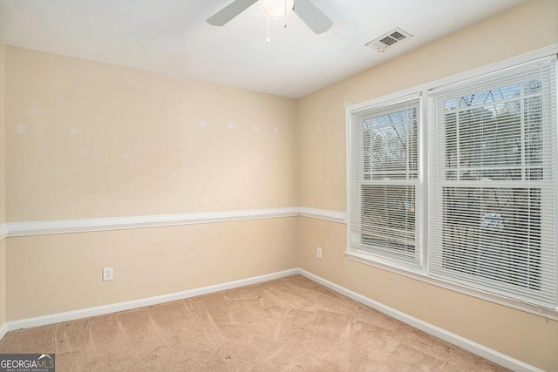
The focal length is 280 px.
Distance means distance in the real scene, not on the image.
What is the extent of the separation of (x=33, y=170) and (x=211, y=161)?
1.65m

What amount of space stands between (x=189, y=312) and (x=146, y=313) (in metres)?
0.42

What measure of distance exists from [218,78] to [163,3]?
139 centimetres

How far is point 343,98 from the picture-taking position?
3.29 m

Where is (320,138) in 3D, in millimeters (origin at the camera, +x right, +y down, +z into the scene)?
(539, -613, 3658)

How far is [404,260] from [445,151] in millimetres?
1077

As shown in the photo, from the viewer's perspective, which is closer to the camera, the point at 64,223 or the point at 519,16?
the point at 519,16

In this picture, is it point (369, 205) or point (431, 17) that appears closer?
point (431, 17)

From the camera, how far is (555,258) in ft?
5.81

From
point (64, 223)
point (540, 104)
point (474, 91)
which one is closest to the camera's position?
point (540, 104)

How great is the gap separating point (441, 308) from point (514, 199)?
1.04 m

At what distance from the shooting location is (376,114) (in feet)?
9.75

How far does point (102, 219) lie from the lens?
110 inches

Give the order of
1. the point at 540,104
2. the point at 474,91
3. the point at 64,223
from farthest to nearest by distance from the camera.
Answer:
the point at 64,223
the point at 474,91
the point at 540,104

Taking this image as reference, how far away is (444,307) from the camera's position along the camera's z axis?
233cm

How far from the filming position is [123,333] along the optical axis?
2449 mm

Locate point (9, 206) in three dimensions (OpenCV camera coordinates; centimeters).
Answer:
(-235, 18, 245)

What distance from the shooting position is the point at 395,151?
277 centimetres

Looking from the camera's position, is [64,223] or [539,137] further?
[64,223]

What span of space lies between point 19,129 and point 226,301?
2544mm

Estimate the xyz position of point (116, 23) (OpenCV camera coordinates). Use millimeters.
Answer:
(-1225, -1222, 2117)

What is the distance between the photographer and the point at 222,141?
11.4 ft

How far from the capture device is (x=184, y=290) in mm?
3197
